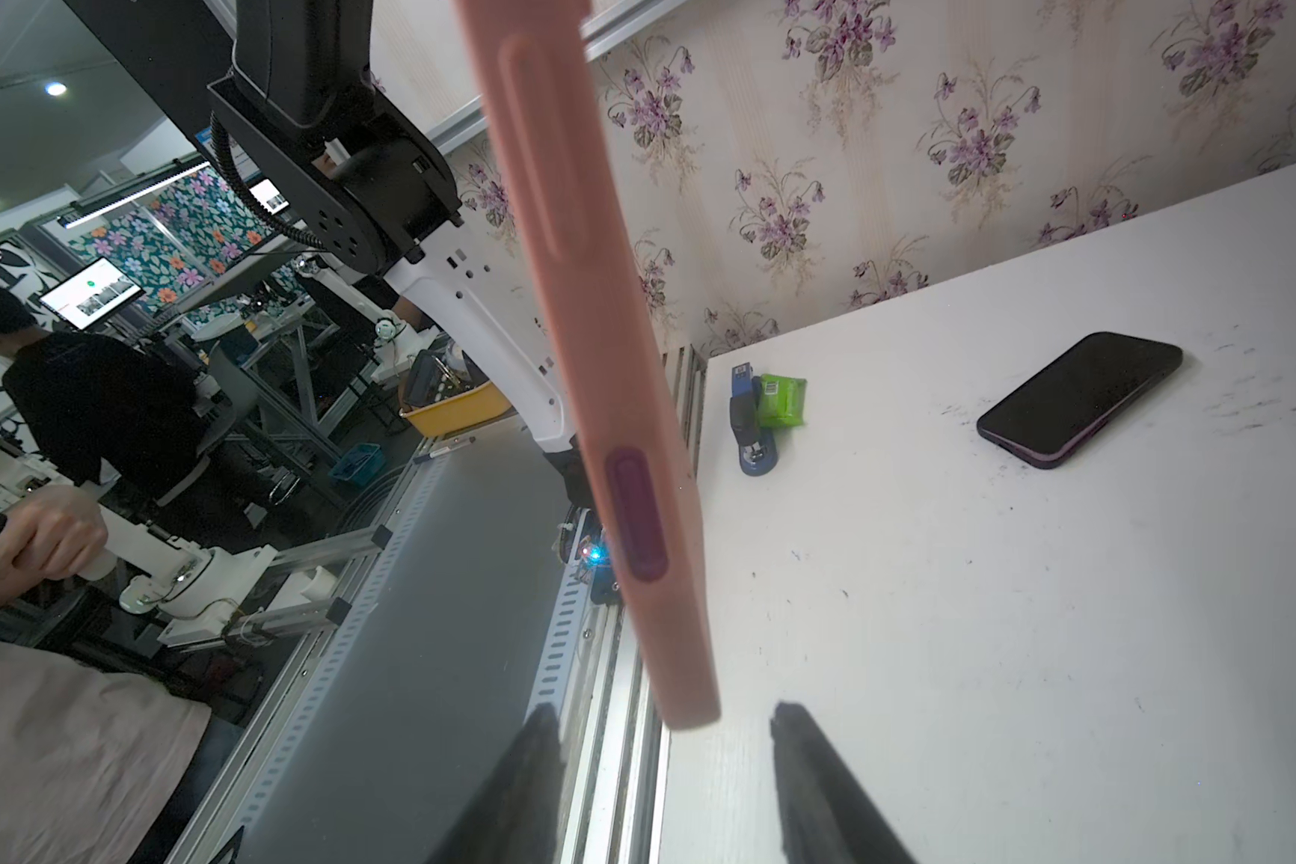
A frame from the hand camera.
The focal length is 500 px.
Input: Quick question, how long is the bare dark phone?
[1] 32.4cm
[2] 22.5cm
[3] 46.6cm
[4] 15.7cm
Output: 4
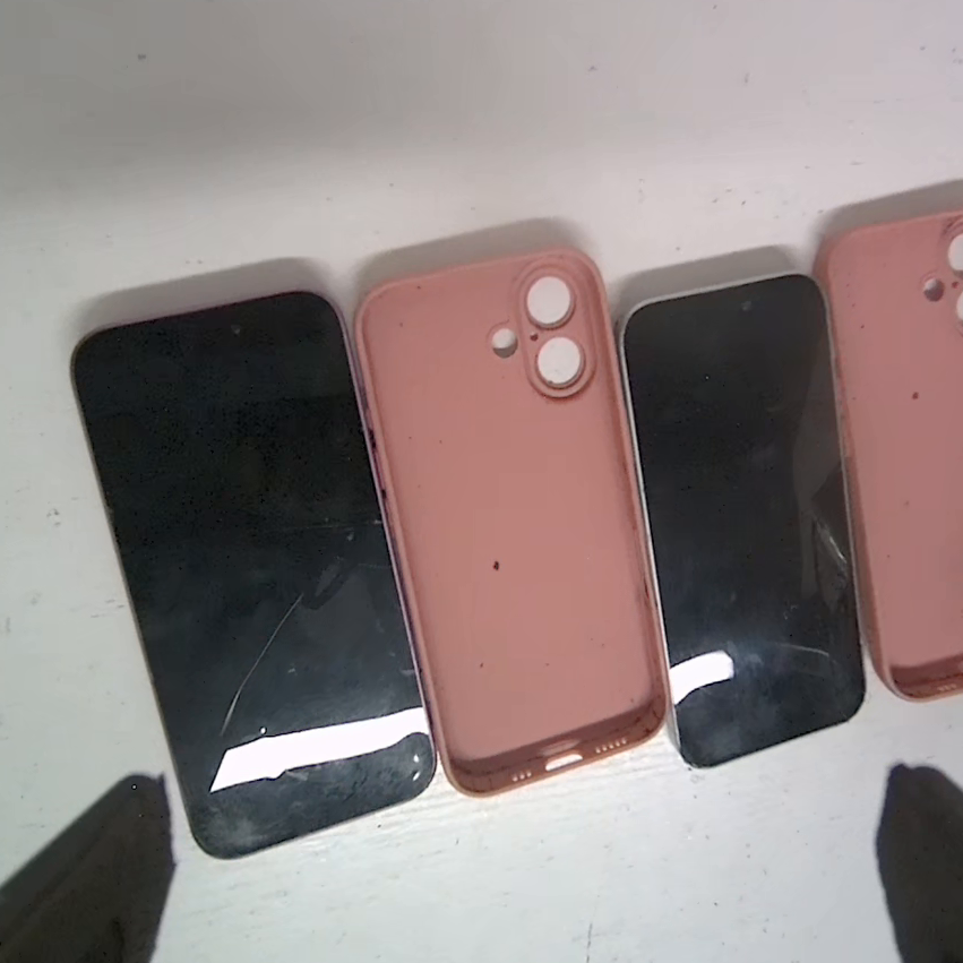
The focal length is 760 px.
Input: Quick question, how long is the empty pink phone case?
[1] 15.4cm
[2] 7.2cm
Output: 1
